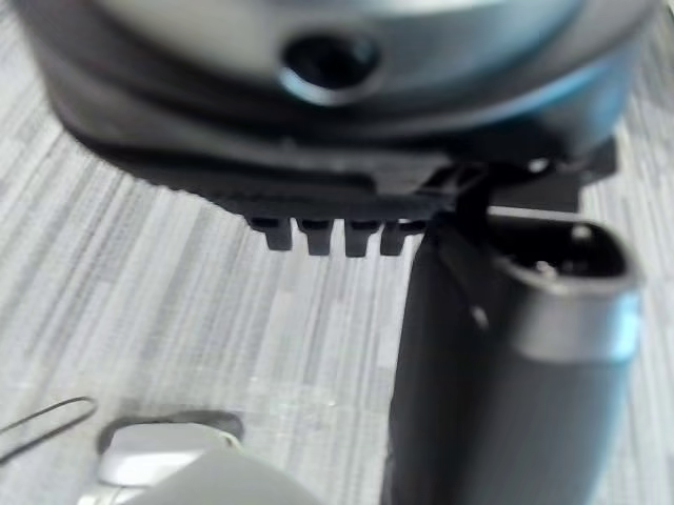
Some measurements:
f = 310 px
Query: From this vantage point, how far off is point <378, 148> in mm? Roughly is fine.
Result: 46
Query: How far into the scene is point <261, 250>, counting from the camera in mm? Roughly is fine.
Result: 614
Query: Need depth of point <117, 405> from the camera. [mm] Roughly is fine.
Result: 495
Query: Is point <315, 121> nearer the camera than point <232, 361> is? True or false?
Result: True.
